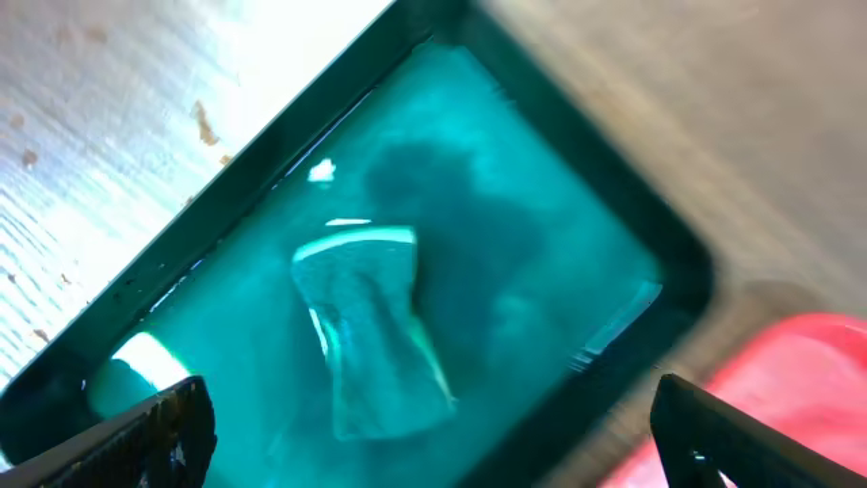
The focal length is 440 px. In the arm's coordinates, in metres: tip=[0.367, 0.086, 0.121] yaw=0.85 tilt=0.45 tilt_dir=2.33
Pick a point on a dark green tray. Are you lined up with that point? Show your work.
Dark green tray: pixel (474, 161)
Where the gripper would land: (421, 311)
Error right in the picture ≈ 0.025 m
Error up in the picture ≈ 0.076 m
Picture right, in the arm's axes = (cos(yaw), sin(yaw)) = (cos(0.85), sin(0.85)) = (0.660, 0.751)
Picture up, in the arm's axes = (-sin(yaw), cos(yaw)) = (-0.751, 0.660)
Move = error right × picture right + error up × picture up = 0.025 × (0.660, 0.751) + 0.076 × (-0.751, 0.660) = (-0.041, 0.069) m
Target = tip + move = (0.367, 0.086) + (-0.041, 0.069) = (0.326, 0.155) m
Distance to move = √((-0.041)² + 0.069²) = 0.080 m
Lined up (within 0.02 m)? 0.080 ≥ 0.02, so no
